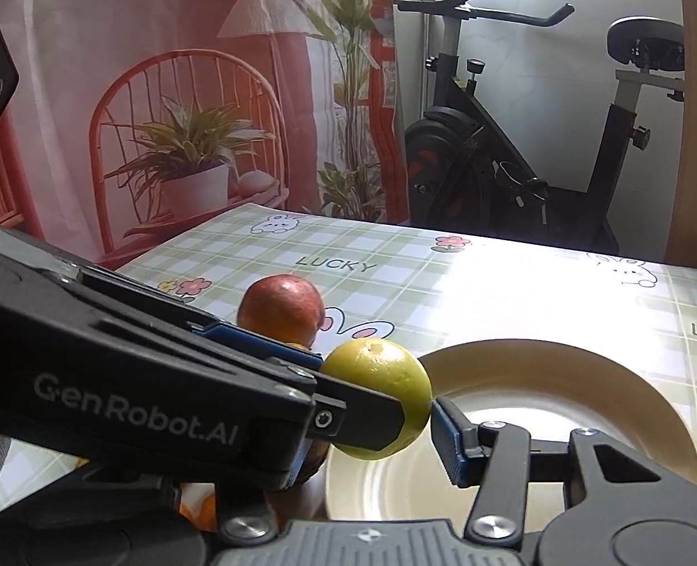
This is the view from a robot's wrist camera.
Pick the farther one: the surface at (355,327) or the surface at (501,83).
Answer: I think the surface at (501,83).
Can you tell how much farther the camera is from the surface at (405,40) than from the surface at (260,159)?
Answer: 0.419 meters.
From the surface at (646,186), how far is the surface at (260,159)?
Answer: My estimate is 0.941 meters.
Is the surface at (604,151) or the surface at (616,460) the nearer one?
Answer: The closer one is the surface at (616,460).
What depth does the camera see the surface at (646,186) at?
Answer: Roughly 0.868 meters from the viewpoint.
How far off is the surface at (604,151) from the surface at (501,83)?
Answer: Looks like 0.602 meters.
